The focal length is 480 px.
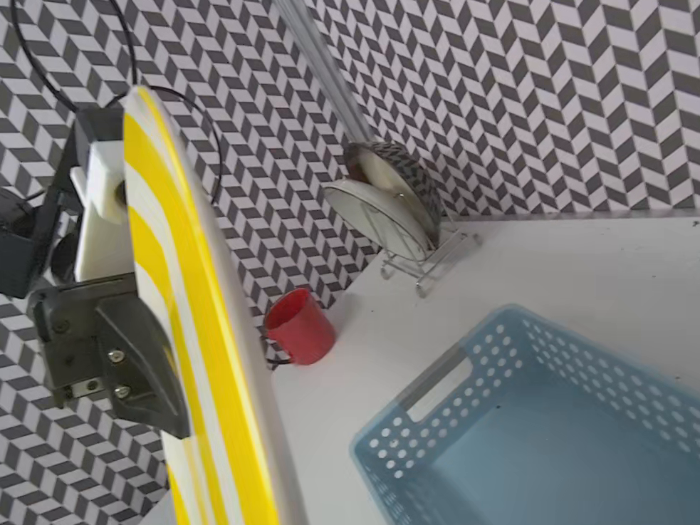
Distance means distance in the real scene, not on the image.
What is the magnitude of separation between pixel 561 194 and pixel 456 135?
16.4 cm

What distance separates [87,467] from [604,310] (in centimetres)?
71.5

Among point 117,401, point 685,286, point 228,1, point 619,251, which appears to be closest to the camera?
point 117,401

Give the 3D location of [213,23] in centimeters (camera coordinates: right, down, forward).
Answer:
(-20.8, -33.3, 73.9)

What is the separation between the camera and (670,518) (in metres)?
0.33

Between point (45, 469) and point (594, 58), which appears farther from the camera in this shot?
point (45, 469)

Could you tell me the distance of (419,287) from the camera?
703 millimetres

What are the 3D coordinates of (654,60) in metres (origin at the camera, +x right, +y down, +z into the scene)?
(0.291, -0.179, 0.497)

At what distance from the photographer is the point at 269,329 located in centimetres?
69.2

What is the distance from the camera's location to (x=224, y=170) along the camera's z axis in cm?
77.4

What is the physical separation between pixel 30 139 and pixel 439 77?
1.782ft

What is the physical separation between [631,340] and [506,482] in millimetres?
176

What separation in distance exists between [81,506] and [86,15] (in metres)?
0.65

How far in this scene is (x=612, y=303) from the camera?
509 millimetres

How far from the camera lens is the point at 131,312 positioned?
21.4 centimetres

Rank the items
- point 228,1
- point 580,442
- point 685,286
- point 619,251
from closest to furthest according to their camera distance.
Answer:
point 580,442
point 685,286
point 619,251
point 228,1

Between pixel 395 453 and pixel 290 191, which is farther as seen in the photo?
pixel 290 191

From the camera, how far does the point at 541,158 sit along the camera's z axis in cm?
65.0

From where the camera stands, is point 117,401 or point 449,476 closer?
point 117,401

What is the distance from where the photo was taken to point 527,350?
0.48 meters

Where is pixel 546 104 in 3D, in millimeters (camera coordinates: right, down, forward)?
(230, -171, 600)

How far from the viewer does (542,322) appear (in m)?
0.43

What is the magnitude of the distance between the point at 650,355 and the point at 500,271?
220 mm
